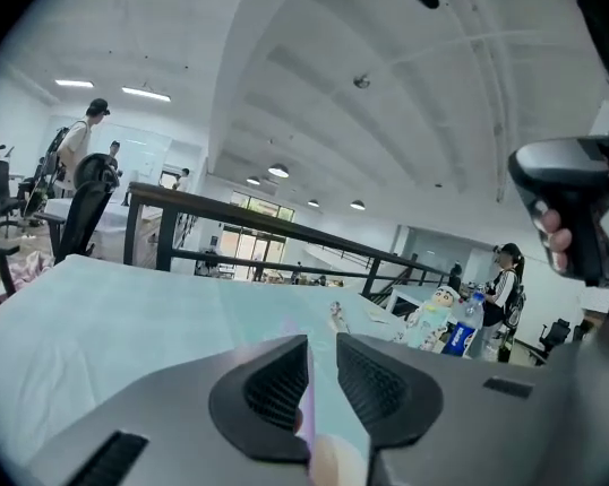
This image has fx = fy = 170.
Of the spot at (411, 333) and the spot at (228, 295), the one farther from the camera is the spot at (228, 295).
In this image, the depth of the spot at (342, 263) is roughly 6.94 meters.
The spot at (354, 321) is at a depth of 0.54 meters.
